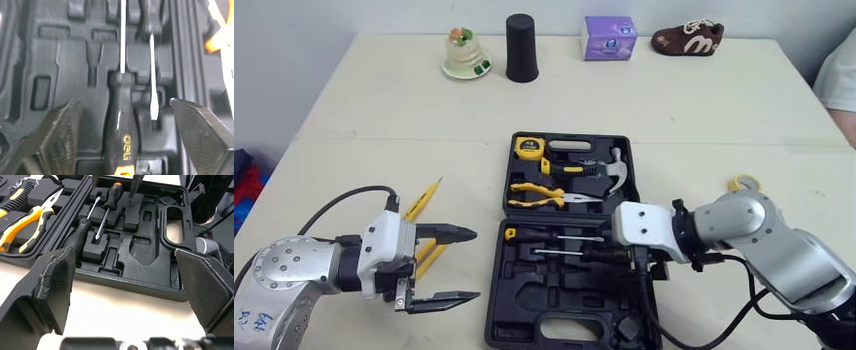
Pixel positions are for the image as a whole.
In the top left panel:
(1) Of the two, the spot at [197, 132] and the black-handled screwdriver at pixel [121, 140], which is closest to the camera?
Solution: The spot at [197, 132].
(2) Between the spot at [56, 112] and the black-handled screwdriver at pixel [121, 140], how far is it? In mm, please. Roughly is fine. Write numbers in words.
Solution: Fifty-three millimetres.
(3) Tell me the distance from the camera to the spot at [56, 112]. In mm, please. Roughly is fine. Write numbers in words.
Solution: Seventy millimetres.
(4) Can you tell how far the spot at [112, 41] is from the camera? In mm, please. Roughly is fine. Write numbers in words.
Solution: One hundred thirty millimetres.
(5) Measure the spot at [21, 60] to the spot at [198, 79], straight line. In mm, please. Roughly is fine. Write numbers in words.
Solution: One hundred forty-seven millimetres.
